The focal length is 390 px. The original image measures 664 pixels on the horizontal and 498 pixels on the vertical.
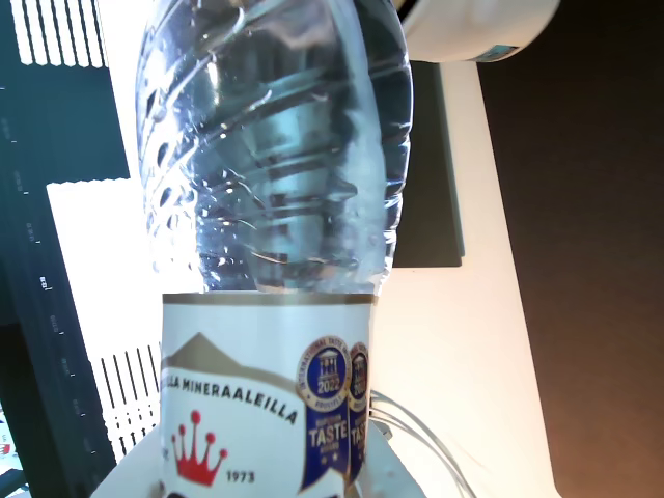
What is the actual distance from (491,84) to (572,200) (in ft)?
0.26

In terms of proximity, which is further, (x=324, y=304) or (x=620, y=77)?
(x=620, y=77)

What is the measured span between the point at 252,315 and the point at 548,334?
207 mm

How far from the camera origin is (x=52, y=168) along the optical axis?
179 millimetres

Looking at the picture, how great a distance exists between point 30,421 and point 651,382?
0.935 feet

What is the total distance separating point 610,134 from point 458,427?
0.21m

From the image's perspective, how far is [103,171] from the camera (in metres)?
0.19

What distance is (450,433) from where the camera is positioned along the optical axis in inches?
11.61

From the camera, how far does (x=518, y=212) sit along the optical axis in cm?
22.0

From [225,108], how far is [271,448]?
70mm

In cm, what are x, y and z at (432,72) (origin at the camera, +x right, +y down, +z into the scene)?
(7.2, -12.9, 25.1)

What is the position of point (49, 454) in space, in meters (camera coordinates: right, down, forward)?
(-0.126, 0.085, 0.185)

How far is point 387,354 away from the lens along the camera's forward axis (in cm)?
34.0

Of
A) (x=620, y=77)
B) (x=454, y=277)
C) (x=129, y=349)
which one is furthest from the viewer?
(x=454, y=277)

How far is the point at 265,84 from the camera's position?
0.270 feet

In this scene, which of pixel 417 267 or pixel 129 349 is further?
pixel 417 267

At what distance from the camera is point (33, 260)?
176mm

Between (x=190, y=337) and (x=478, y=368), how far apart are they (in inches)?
9.30

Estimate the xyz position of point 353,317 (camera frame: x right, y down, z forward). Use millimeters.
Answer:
(7, 9, 78)

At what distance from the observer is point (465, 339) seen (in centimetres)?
26.8

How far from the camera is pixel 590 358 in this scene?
20.4 centimetres

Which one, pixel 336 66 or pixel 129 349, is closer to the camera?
pixel 336 66

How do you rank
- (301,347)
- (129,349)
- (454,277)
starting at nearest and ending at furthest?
(301,347) < (129,349) < (454,277)
